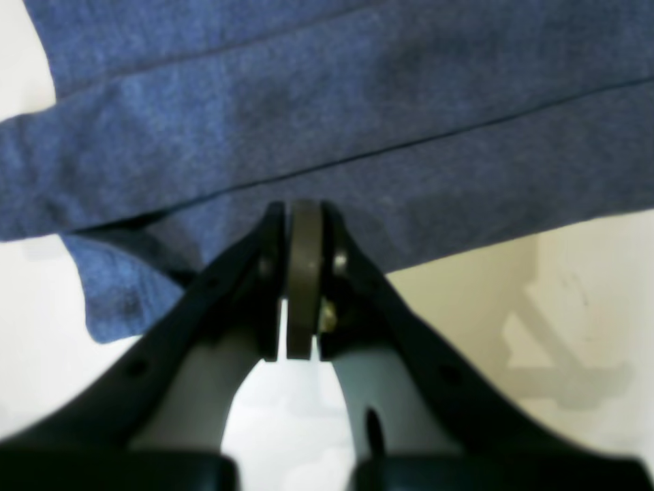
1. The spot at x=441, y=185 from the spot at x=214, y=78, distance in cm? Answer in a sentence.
In the real scene, the spot at x=441, y=185 and the spot at x=214, y=78 are separated by 8.8 cm, point to point.
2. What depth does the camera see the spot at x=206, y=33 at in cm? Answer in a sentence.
Seen from the camera, the spot at x=206, y=33 lies at a depth of 12.9 cm.
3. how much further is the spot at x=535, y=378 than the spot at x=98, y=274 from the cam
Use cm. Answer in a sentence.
The camera's distance to the spot at x=535, y=378 is greater than its distance to the spot at x=98, y=274 by 2.3 cm.
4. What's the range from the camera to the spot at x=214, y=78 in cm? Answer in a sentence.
In camera coordinates, the spot at x=214, y=78 has a depth of 12.8 cm.
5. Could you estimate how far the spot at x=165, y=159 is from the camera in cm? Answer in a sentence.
The camera's distance to the spot at x=165, y=159 comes out to 13.4 cm.
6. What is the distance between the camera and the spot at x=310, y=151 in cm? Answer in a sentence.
The camera's distance to the spot at x=310, y=151 comes out to 13.7 cm.
